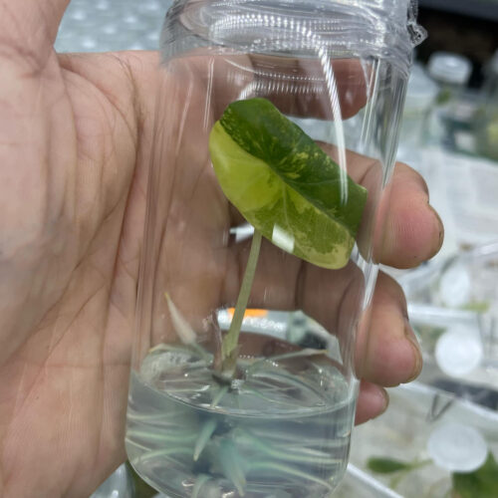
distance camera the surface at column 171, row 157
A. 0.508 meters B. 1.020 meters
A
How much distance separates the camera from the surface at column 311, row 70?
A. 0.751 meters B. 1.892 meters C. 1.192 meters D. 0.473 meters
D
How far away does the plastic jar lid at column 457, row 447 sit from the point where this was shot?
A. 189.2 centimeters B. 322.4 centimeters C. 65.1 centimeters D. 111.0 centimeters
C
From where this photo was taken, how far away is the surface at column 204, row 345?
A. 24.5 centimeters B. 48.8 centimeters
B
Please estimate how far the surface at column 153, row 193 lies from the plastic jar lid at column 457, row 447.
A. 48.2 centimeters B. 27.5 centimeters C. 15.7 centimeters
B
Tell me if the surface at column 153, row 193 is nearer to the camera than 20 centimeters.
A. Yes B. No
B
